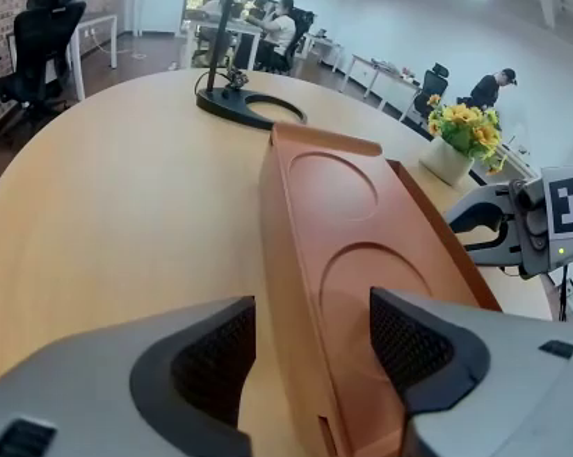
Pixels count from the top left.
estimated depth of the spot at pixel (424, 114) (centimeters)	255.6
estimated depth of the spot at pixel (192, 59) (centimeters)	245.3
estimated depth of the spot at pixel (348, 332) (centimeters)	11.0
estimated depth of the spot at pixel (188, 140) (centimeters)	27.0
estimated depth of the spot at pixel (323, 7) (centimeters)	330.1
estimated depth of the spot at pixel (130, 90) (centimeters)	31.6
the spot at pixel (220, 159) depth (from camera) (centimeters)	26.5
